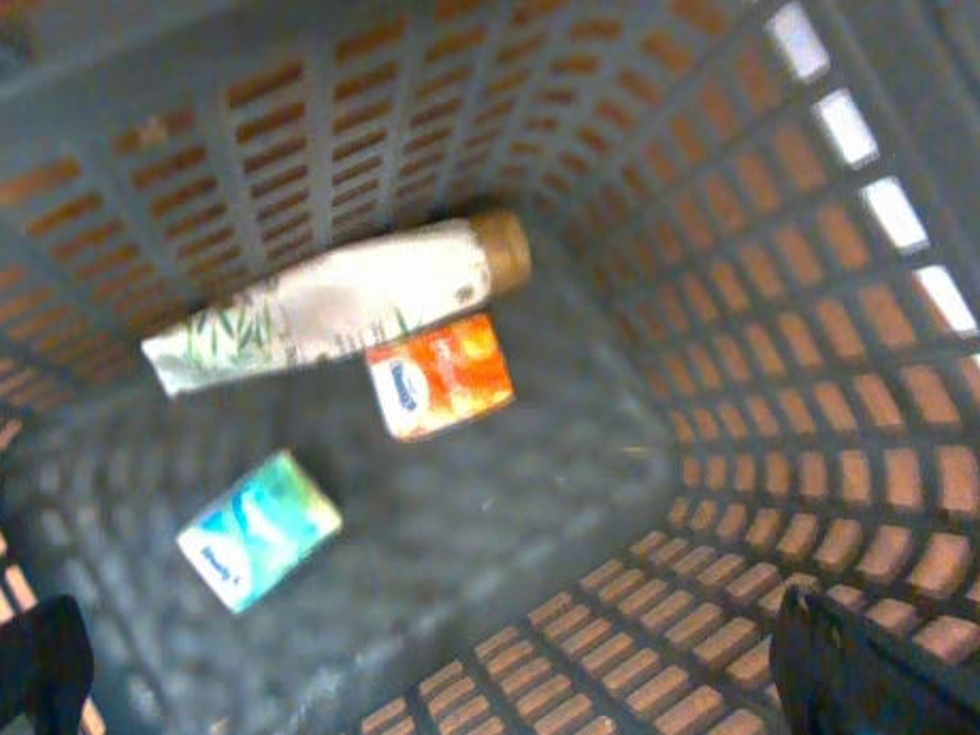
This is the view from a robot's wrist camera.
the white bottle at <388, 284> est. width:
5.3 centimeters
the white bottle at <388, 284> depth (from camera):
37.1 centimeters
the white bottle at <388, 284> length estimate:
21.0 centimeters
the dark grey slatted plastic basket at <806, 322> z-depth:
29.8 centimeters
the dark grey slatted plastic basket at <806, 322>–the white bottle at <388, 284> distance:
20.1 centimeters
